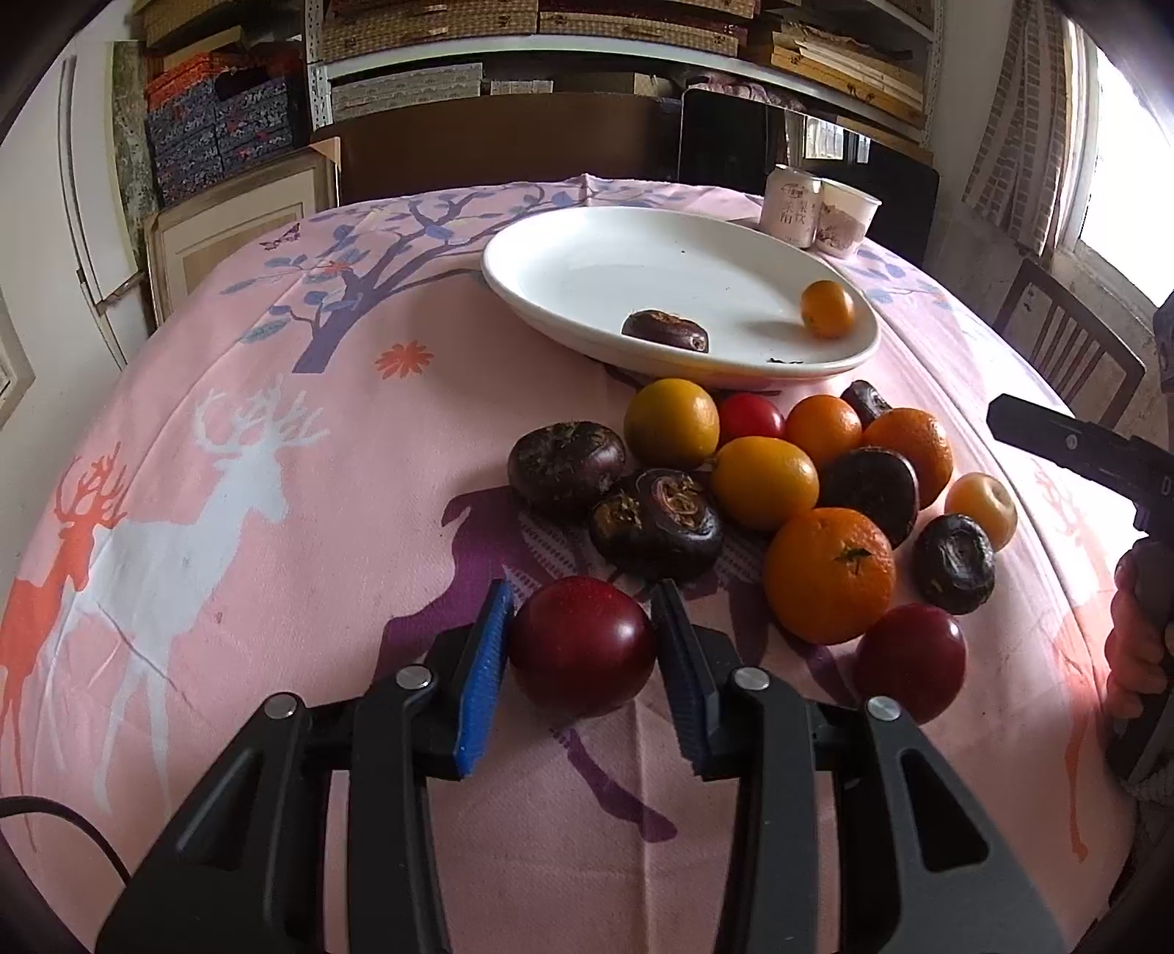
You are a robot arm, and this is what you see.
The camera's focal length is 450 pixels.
### Could you tell me the width of the chestnut at (560,468)?
approximately 39 millimeters

### Give me the width of the dark fruit at (658,528), please.
approximately 39 millimeters

### Say which is more distant from the camera: the white plate at (572,269) or the red fruit at (580,637).
the white plate

### Estimate the distance from the camera to the dark fruit at (658,528).
approximately 137 millimeters

